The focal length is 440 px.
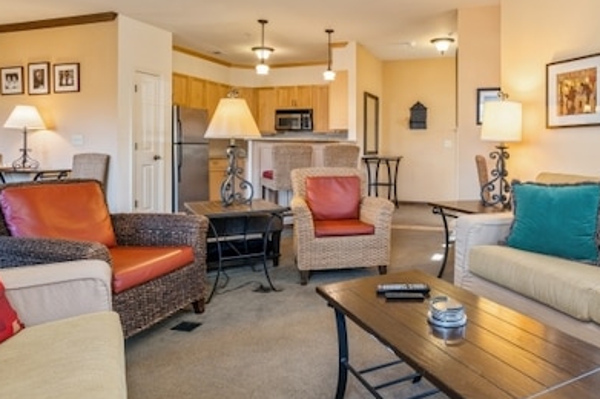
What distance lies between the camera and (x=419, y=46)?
6.49 meters

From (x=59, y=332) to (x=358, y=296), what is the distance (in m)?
1.05

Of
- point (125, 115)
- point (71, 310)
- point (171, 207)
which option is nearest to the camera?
point (71, 310)

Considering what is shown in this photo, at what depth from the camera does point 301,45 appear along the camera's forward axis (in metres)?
6.73

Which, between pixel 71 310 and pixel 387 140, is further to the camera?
pixel 387 140

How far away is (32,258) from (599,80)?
3.37 metres

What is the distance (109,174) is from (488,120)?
15.0 feet

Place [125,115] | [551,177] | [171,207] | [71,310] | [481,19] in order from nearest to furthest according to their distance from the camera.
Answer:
[71,310] → [551,177] → [481,19] → [125,115] → [171,207]

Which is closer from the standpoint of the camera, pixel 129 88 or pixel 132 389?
pixel 132 389

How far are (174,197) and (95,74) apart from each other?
191cm

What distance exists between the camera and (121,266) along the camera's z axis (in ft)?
8.41

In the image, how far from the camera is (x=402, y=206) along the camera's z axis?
754 centimetres

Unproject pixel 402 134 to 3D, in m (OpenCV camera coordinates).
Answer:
(1.88, -1.19, 7.73)

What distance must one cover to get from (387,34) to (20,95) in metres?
4.91

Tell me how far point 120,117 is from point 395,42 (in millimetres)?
3843

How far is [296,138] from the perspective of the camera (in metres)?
7.14

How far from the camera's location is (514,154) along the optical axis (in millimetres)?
3478

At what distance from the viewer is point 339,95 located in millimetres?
6699

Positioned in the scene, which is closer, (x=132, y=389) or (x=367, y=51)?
(x=132, y=389)

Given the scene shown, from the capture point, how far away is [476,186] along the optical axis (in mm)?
4493

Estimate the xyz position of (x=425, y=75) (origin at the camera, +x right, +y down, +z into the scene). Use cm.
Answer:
(224, -219, 738)

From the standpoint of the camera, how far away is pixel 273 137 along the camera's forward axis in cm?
770

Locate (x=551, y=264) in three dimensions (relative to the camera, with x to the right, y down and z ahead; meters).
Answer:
(1.30, 0.34, 2.15)
